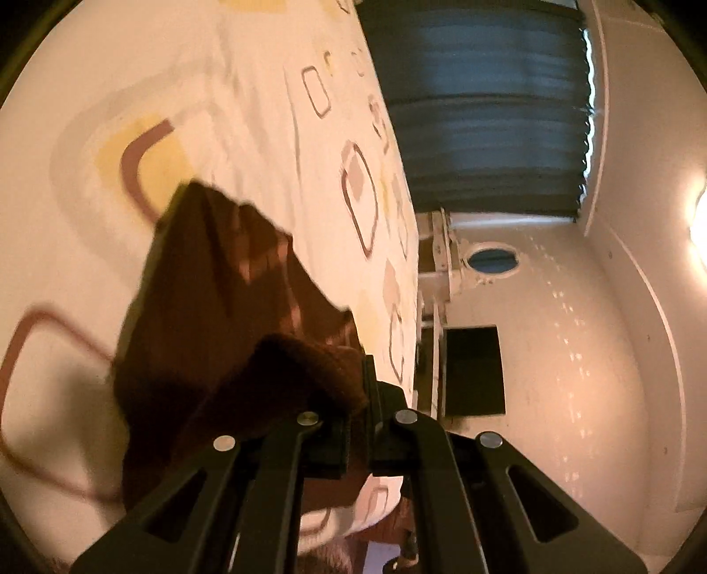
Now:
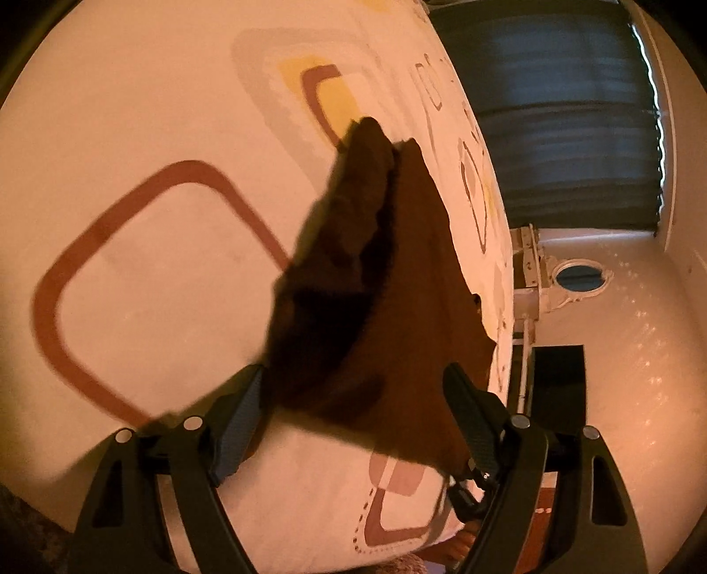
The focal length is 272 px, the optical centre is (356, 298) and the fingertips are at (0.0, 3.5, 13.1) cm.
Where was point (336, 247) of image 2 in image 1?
[146, 355]
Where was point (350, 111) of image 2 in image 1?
[179, 173]
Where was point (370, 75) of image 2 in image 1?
[219, 109]
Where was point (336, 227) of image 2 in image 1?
[145, 332]
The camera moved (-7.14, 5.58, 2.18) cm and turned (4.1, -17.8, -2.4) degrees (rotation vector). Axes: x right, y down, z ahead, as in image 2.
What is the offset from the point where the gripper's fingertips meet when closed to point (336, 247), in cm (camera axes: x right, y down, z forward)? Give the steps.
In image 1: (146, 355)
Lens distortion: too large to triangulate
Depth by eye ≈ 13.1 cm
Right of the camera = (x − centre x) × depth ÷ focal length = (336 − 356) × 13.1 ÷ 272 = -1.0 cm
Down from the camera = (y − centre y) × depth ÷ focal length = (247 − 298) × 13.1 ÷ 272 = -2.5 cm
From the fingertips = (right, down, depth) − fingertips = (-1.0, -2.5, 13.1) − (0.0, 3.5, 13.1) = (-1.0, -6.0, 0.0) cm
Is that point where the fingertips would close? no
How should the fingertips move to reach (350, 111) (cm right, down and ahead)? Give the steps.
In image 1: (179, 173)
Lens distortion: too large to triangulate
Depth by eye ≈ 16.6 cm
Right of the camera ≈ -0.4 cm
Down from the camera ≈ -13.8 cm
From the fingertips = (right, down, depth) − fingertips = (-0.4, -13.8, 16.6) − (0.0, 3.5, 13.1) = (-0.4, -17.3, 3.5) cm
Is that point where the fingertips would close? no
